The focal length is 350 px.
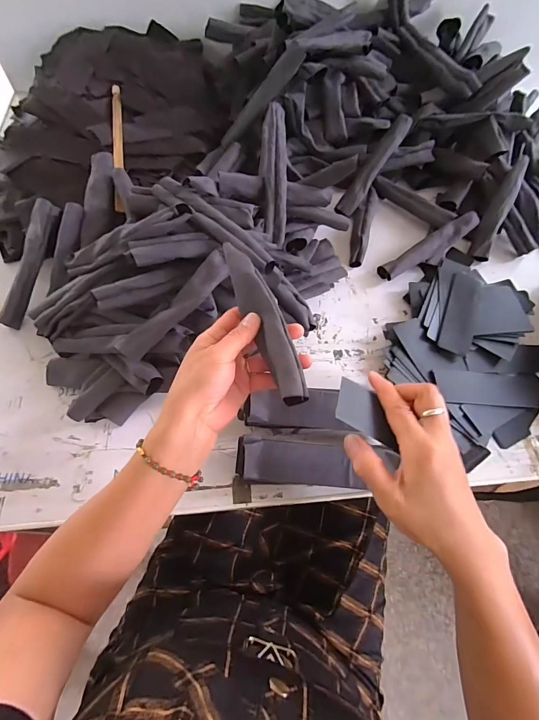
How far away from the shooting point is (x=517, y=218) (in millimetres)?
617

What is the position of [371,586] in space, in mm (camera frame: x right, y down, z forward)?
(143, 318, 494)

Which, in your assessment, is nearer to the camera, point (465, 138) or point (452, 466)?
point (452, 466)

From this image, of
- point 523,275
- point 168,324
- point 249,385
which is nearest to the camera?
point 249,385

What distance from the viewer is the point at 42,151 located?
543 millimetres

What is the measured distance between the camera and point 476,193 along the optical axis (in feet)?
2.102

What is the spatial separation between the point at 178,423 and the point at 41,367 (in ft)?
0.944

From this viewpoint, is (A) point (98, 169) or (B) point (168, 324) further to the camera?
(A) point (98, 169)

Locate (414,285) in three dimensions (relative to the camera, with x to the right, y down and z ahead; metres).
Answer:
(0.231, -0.119, 0.561)

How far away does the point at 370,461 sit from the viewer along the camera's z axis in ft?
0.918

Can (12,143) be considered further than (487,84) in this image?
No

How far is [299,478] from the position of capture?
404mm

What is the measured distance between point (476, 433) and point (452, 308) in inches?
7.47

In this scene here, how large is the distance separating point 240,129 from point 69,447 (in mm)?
581

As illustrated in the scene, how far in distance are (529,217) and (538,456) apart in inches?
16.71

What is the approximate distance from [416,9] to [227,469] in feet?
3.052

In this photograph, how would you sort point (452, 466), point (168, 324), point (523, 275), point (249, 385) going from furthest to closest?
point (523, 275), point (168, 324), point (249, 385), point (452, 466)

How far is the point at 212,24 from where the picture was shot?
647mm

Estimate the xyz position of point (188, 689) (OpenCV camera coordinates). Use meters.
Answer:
(-0.053, 0.215, 0.229)

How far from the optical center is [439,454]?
272 mm

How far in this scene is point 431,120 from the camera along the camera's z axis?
64.2 centimetres

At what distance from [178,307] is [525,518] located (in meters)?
1.346

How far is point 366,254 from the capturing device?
1.944ft
